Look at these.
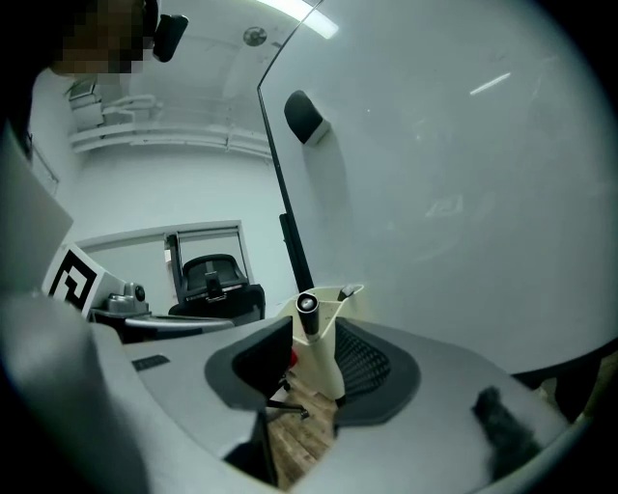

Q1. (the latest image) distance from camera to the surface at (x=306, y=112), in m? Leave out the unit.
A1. 0.17

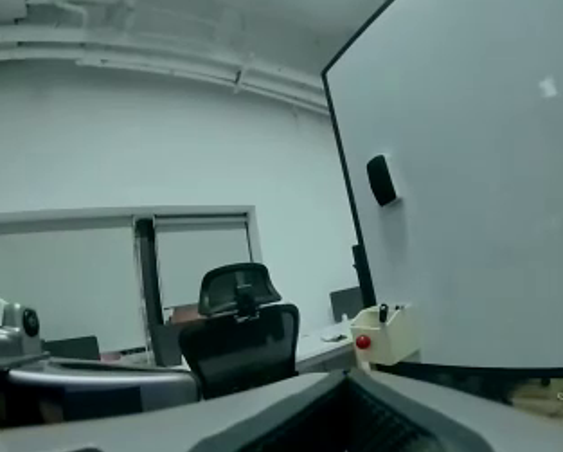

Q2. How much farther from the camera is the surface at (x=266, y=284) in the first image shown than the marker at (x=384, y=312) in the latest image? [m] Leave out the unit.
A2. 1.20

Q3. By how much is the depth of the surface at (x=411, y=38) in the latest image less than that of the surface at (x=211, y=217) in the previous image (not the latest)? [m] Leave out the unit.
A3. 0.96

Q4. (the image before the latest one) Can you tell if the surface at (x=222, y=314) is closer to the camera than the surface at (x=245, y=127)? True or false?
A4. True

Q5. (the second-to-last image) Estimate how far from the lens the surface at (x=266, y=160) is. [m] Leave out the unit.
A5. 2.06

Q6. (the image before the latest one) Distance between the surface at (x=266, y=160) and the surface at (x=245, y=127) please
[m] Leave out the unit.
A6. 0.61

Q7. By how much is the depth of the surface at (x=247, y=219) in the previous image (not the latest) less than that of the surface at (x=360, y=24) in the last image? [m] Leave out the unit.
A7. 0.68

